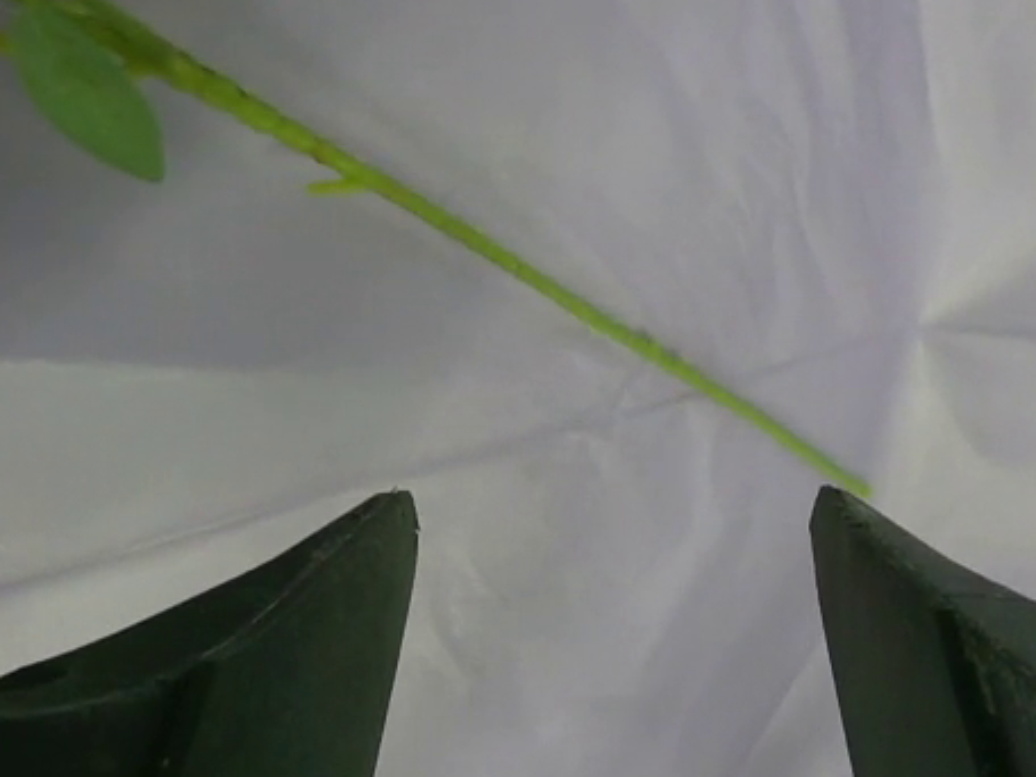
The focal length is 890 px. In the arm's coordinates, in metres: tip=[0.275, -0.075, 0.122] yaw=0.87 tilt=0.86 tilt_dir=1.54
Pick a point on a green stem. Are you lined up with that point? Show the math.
Green stem: pixel (205, 82)
Spot straight below the gripper: (323, 350)
Gap right in the image ≈ -0.018 m
Gap up in the image ≈ 0.065 m
Image right, in the arm's axes = (cos(yaw), sin(yaw)) = (cos(0.87), sin(0.87)) = (0.645, 0.764)
Image up, in the arm's axes = (-sin(yaw), cos(yaw)) = (-0.764, 0.645)
Move = gap right · image right + gap up · image up = -0.018 · (0.645, 0.764) + 0.065 · (-0.764, 0.645) = (-0.061, 0.028) m
Goal = tip + move = (0.275, -0.075) + (-0.061, 0.028) = (0.214, -0.047) m
Length of the move = √((-0.061)² + 0.028²) = 0.067 m
Lined up (within 0.02 m)? 0.067 ≥ 0.02, so no
